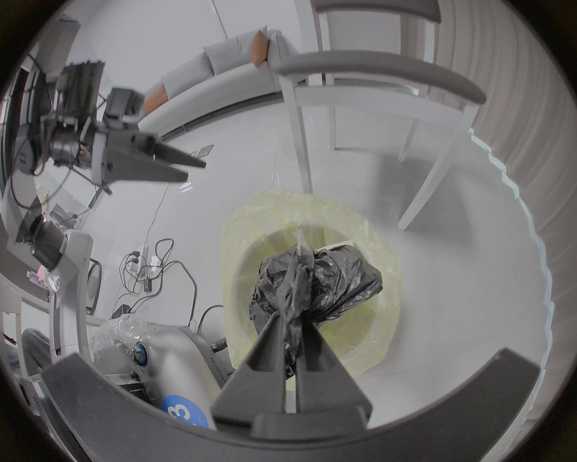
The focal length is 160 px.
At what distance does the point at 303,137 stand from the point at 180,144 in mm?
1610

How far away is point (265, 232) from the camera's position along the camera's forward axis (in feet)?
0.854

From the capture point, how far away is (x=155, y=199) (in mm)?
866

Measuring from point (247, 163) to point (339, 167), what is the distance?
0.480 metres

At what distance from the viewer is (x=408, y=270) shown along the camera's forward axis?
15.25 inches

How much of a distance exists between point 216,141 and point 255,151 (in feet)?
1.584

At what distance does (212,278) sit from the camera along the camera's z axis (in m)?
0.512

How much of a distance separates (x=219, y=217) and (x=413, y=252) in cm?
74.2

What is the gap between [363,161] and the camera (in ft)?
2.061

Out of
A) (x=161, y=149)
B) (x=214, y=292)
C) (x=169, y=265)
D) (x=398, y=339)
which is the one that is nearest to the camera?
(x=161, y=149)

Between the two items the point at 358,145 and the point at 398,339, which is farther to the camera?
the point at 358,145

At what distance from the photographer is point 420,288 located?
0.353 meters

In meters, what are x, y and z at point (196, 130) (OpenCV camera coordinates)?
(-0.990, -1.094, 1.356)

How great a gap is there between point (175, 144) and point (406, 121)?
211.1 centimetres

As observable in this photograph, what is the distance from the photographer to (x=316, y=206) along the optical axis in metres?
0.247

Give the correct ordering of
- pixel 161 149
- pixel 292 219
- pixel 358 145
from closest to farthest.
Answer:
1. pixel 161 149
2. pixel 292 219
3. pixel 358 145

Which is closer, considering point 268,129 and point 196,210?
point 196,210

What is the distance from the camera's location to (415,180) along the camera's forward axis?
1.724 ft

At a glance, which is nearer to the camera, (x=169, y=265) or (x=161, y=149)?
(x=161, y=149)

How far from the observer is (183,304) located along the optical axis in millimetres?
489

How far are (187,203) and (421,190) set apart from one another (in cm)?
99.3

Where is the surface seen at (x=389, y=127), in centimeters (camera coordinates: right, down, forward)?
(61.5, -63.5, 73.8)

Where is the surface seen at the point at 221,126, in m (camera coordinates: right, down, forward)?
(-0.615, -0.958, 1.200)
